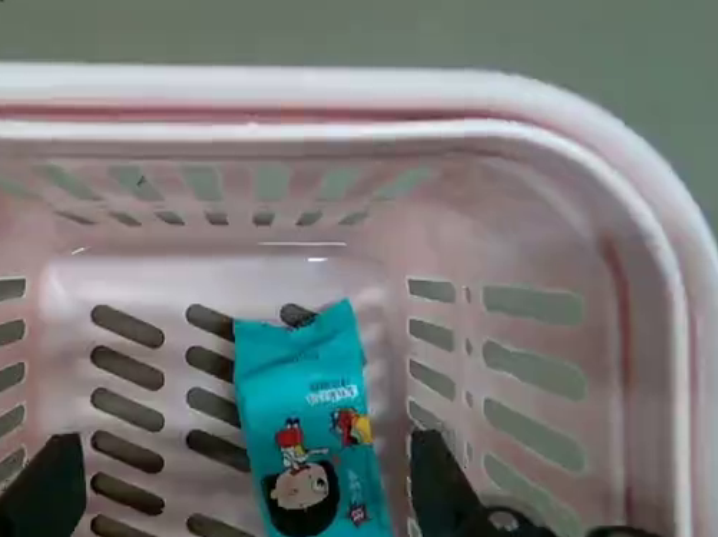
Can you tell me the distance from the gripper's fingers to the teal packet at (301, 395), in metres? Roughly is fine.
0.06
